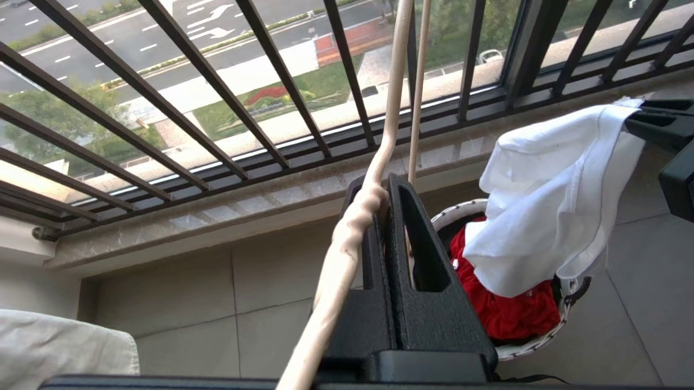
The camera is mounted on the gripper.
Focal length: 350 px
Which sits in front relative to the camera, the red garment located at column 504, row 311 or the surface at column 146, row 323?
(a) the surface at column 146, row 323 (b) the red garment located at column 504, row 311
(b) the red garment located at column 504, row 311
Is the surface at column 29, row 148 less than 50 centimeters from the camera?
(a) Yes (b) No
(b) No
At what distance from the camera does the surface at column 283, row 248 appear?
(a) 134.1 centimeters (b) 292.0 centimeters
(a) 134.1 centimeters
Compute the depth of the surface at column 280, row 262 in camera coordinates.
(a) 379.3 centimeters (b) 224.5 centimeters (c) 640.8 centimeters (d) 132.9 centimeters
(d) 132.9 centimeters
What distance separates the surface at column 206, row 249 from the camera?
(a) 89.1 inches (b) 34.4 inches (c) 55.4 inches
(c) 55.4 inches
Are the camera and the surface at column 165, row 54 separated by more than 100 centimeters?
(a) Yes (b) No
(b) No
